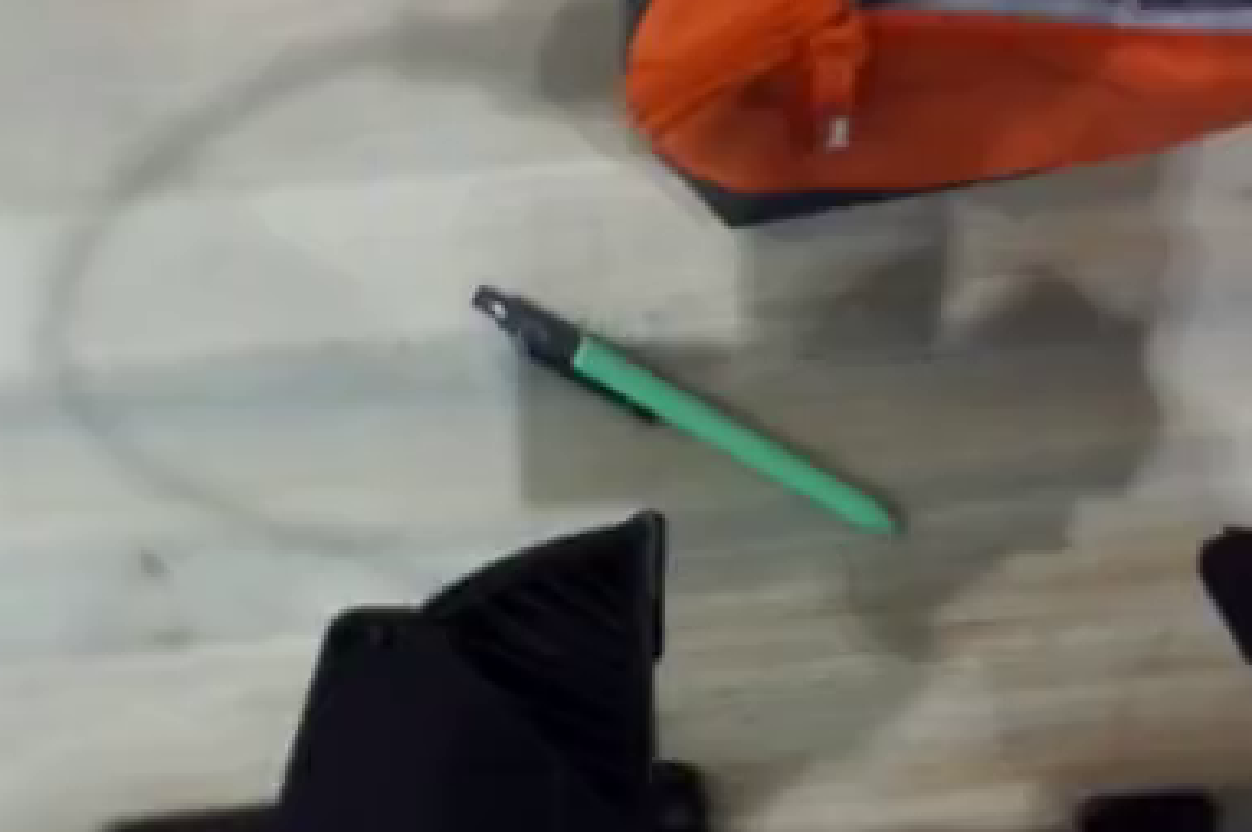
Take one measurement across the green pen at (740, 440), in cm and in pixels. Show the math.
Physical size ≈ 14.7 cm
Edge pixels: (472, 300), (896, 522)
Apparent size = √((896 - 472)² + (522 - 300)²) = 479 px
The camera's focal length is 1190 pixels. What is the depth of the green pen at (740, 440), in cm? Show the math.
Distance from the camera = focal length · physical size / apparent size = 1190 · 14.7 / 479 = 36.5 cm
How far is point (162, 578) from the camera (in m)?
0.37
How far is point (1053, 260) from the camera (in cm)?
36.1
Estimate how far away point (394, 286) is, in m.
0.35
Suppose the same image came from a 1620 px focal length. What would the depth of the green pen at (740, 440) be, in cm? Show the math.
Distance from the camera = focal length · physical size / apparent size = 1620 · 14.7 / 479 = 49.7 cm
